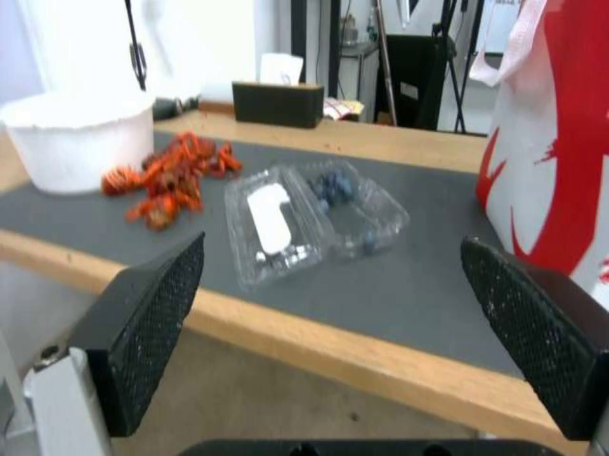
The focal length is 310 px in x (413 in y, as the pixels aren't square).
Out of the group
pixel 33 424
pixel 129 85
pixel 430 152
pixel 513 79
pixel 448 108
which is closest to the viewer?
pixel 33 424

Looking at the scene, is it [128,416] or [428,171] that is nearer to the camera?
[128,416]

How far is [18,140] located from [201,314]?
0.388 meters

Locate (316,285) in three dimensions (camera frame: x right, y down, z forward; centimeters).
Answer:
(1.1, 4.6, 33.3)

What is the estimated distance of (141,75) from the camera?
838mm

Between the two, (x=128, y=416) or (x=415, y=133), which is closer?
(x=128, y=416)

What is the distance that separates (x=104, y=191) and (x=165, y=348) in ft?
1.578

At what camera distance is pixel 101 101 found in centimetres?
61.0

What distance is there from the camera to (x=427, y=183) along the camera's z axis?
1.793 feet

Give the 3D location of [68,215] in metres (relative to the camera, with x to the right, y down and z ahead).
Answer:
(-0.344, -0.016, 0.442)

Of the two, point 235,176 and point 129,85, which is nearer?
point 235,176

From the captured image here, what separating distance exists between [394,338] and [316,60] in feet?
3.166

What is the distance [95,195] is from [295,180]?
323 millimetres

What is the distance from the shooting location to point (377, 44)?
7.819 ft

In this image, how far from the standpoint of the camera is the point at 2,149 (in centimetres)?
63.3

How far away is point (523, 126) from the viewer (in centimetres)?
32.5

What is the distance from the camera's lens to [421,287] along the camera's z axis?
332 mm

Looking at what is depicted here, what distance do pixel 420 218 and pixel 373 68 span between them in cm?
220.4

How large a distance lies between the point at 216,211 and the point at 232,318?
0.194 metres

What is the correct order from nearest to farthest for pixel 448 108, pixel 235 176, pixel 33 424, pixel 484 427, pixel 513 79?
pixel 33 424 → pixel 484 427 → pixel 513 79 → pixel 235 176 → pixel 448 108

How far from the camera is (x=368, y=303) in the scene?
0.314 m

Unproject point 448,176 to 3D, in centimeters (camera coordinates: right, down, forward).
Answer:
(26.8, -7.4, 57.4)

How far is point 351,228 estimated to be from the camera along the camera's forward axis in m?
0.427
